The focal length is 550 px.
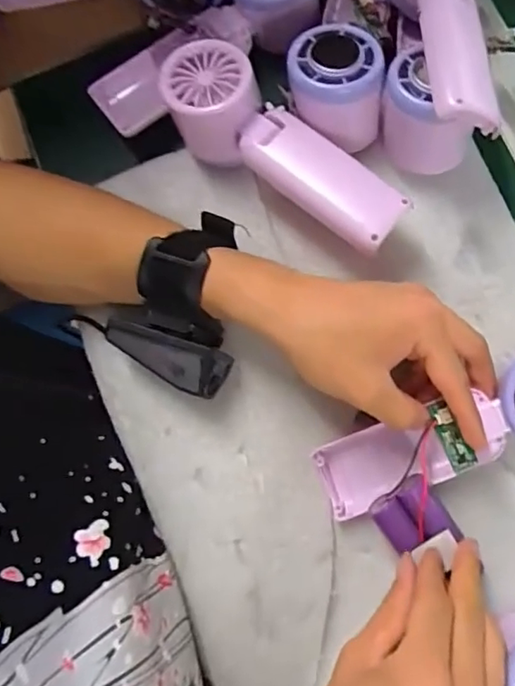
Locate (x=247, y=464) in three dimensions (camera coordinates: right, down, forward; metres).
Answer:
(-0.001, 0.072, 0.334)

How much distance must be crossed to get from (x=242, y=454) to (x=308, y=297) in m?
0.110

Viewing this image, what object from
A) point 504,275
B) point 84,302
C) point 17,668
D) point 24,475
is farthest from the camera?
point 84,302

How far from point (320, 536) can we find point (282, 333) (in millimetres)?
124

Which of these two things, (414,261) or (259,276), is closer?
(259,276)

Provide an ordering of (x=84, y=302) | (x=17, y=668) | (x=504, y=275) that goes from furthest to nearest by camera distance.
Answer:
(x=84, y=302)
(x=504, y=275)
(x=17, y=668)

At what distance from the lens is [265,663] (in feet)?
1.032

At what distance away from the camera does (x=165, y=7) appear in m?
0.380

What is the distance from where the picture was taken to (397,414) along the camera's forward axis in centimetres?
28.0

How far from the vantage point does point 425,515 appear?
289 mm

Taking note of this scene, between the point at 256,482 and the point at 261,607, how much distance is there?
0.221 ft

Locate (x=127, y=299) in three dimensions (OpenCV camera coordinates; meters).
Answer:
(-0.069, -0.026, 0.338)

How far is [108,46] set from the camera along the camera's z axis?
39.7 cm

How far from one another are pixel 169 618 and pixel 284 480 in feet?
0.294

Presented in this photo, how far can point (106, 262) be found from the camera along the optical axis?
12.72 inches

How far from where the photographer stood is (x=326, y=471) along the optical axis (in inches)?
12.82

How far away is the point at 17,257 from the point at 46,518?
0.480 ft

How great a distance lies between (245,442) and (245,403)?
23 mm

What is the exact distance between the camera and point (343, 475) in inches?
12.72

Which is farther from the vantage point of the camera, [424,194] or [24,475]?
[424,194]

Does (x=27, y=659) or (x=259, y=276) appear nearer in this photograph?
(x=27, y=659)

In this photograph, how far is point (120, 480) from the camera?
331mm

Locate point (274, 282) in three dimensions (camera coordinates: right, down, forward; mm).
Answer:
(13, -32, 290)
